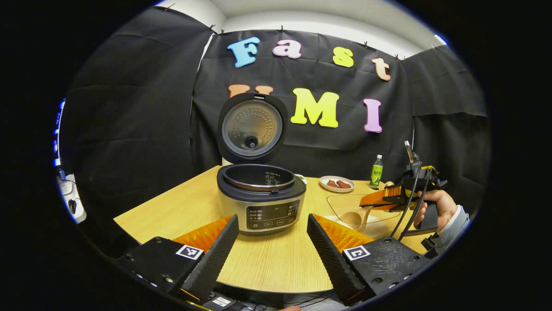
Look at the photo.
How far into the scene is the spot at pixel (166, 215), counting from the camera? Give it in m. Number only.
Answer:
0.303
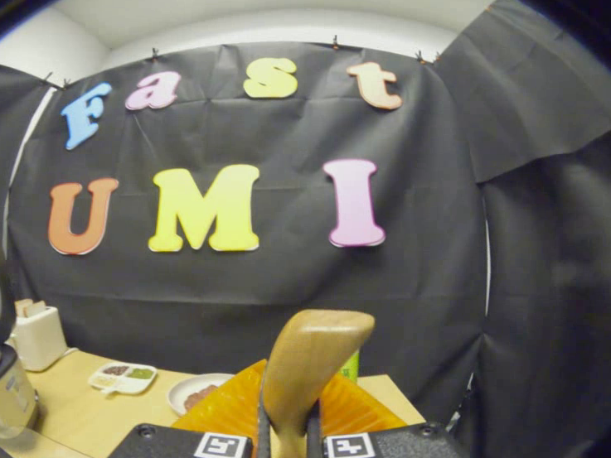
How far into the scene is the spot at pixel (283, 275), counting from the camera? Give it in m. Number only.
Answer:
0.760
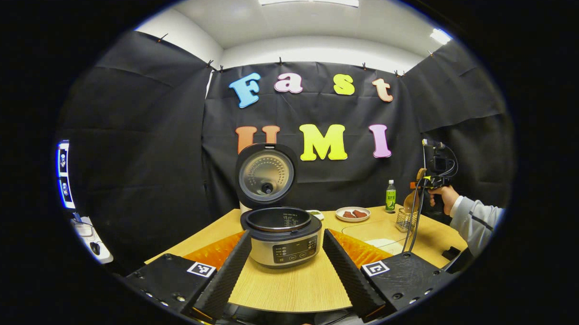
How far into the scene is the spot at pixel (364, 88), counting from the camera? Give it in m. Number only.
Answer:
1.068
